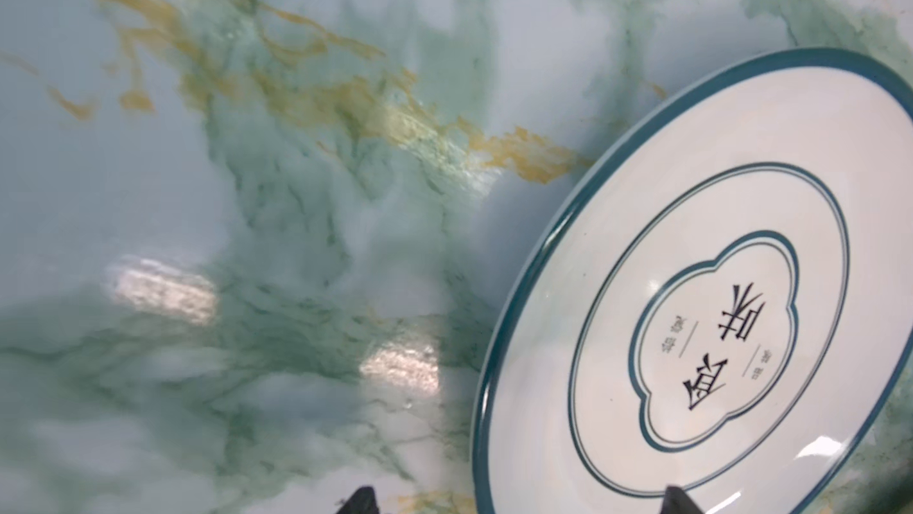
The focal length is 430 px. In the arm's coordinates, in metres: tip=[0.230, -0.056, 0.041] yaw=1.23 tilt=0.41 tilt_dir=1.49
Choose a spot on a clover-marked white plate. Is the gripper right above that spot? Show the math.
Clover-marked white plate: pixel (710, 323)
Spot straight below the gripper: (487, 456)
Offset right in the image ≈ 0.082 m
Offset up in the image ≈ 0.012 m
Image right, in the arm's axes = (cos(yaw), sin(yaw)) = (cos(1.23), sin(1.23)) = (0.334, 0.942)
Image up, in the arm's axes = (-sin(yaw), cos(yaw)) = (-0.942, 0.334)
Move = offset right × image right + offset up × image up = 0.082 × (0.334, 0.942) + 0.012 × (-0.942, 0.334) = (0.016, 0.081) m
Goal = tip + move = (0.230, -0.056) + (0.016, 0.081) = (0.246, 0.025) m
Length of the move = √(0.016² + 0.081²) = 0.083 m
Lined up (within 0.02 m)? 0.083 ≥ 0.02, so no
